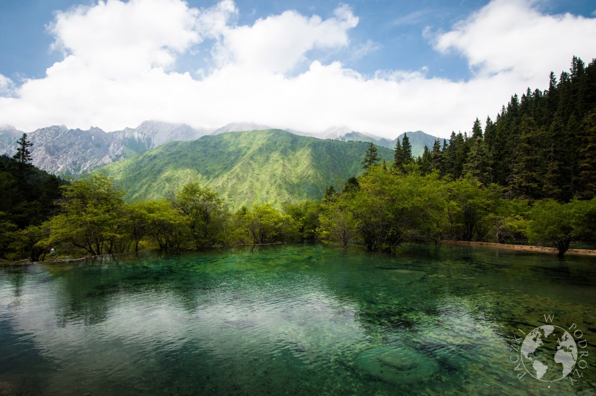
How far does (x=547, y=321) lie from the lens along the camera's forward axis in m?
14.7

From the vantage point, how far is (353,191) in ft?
180

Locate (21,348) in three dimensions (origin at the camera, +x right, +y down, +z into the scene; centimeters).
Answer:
(-1232, 670, 1217)

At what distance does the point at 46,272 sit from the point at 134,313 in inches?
904

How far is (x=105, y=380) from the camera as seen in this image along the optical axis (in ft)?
31.1

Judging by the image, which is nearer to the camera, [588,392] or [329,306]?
[588,392]

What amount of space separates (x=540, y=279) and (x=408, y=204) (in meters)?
18.5

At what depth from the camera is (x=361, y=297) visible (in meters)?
20.1

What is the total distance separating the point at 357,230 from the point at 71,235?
45.7m

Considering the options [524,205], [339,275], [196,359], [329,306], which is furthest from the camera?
[524,205]

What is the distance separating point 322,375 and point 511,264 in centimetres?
3512

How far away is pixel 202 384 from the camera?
9250mm

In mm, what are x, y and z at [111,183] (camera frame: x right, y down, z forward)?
(-33257, -2646, 48750)

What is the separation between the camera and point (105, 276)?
28.2 m

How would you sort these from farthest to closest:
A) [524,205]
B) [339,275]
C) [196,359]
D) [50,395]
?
[524,205], [339,275], [196,359], [50,395]

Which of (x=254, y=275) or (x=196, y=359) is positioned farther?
(x=254, y=275)

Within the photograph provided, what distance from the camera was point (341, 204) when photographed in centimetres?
5309

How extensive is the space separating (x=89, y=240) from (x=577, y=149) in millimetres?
102313

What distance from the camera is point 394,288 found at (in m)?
22.3

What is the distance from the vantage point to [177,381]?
30.9 ft

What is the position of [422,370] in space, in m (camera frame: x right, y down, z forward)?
(4.59, 6.37, 10.09)

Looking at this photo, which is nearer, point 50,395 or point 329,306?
point 50,395

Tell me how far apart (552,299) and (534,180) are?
6778cm
